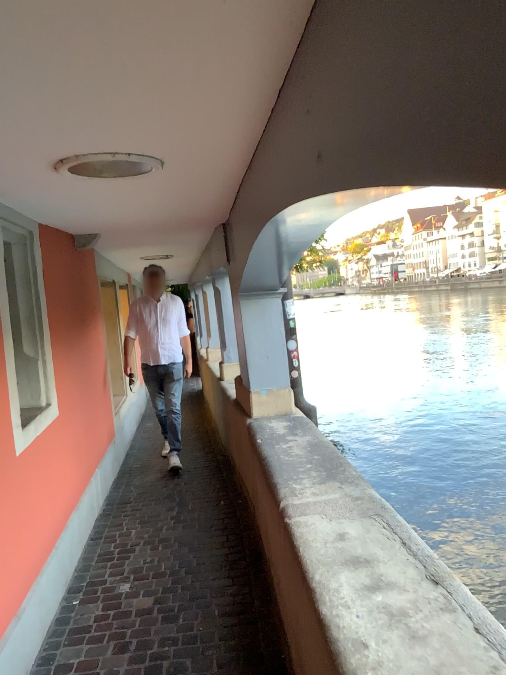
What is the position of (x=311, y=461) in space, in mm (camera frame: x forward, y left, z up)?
(2785, -293, -651)

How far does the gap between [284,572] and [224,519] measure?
192cm

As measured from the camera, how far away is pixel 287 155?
1.45 m

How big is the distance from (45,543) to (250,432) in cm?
128

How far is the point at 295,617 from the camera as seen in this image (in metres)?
1.91

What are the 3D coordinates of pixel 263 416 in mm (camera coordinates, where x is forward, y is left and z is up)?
(3787, -79, -583)

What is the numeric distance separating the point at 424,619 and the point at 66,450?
2529 mm

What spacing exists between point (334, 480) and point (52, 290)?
6.90ft

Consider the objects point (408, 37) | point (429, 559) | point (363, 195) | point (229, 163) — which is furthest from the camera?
point (229, 163)

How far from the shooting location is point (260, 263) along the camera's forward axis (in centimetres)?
297

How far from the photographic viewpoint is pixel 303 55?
114 centimetres

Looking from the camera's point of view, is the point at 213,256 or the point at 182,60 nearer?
the point at 182,60

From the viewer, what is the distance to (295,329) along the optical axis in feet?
13.7

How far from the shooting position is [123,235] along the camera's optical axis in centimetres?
415

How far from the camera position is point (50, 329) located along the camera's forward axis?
3.38 metres

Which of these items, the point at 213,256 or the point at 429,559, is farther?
the point at 213,256

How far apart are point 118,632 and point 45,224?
2.21 metres

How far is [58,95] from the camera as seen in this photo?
1314 mm

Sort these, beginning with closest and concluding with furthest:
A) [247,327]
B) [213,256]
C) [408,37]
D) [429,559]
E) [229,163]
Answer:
[408,37]
[429,559]
[229,163]
[247,327]
[213,256]

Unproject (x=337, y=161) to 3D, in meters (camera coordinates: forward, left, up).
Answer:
(0.97, -0.15, 0.29)

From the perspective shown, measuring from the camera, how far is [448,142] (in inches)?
21.5

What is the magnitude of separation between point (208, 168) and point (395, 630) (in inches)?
64.6
